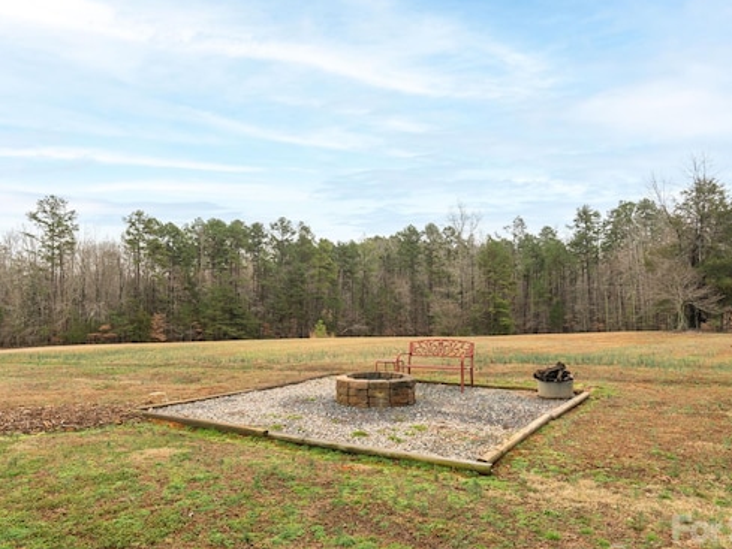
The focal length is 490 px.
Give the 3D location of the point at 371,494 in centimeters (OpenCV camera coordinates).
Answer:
(5, 213, 467)

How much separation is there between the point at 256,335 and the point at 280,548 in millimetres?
48607

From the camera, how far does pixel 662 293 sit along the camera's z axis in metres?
36.1

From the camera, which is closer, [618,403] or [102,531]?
[102,531]

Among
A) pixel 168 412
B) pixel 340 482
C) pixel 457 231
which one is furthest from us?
pixel 457 231

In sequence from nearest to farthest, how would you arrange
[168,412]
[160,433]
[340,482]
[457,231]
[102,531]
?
[102,531] → [340,482] → [160,433] → [168,412] → [457,231]

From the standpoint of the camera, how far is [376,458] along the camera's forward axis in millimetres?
5987

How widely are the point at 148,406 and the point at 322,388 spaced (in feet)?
12.4

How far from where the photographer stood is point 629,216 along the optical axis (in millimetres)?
58276

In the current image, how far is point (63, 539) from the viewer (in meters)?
3.67

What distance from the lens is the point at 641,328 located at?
51.2 m

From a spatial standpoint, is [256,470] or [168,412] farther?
[168,412]

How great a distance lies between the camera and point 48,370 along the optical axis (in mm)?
15890

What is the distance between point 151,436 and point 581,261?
57.3m

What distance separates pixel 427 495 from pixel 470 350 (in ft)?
21.7

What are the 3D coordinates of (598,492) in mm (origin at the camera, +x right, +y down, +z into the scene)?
(2235, 2116, 4760)

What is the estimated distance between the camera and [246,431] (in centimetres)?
713

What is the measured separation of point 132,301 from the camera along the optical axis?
4852 cm

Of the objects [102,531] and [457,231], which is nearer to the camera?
[102,531]

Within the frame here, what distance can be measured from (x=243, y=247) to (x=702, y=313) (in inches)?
1741

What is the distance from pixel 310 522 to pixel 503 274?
48335 millimetres

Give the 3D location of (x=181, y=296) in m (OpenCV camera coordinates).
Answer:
(-19.64, 2.42, 51.04)

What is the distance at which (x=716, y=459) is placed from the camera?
577 cm
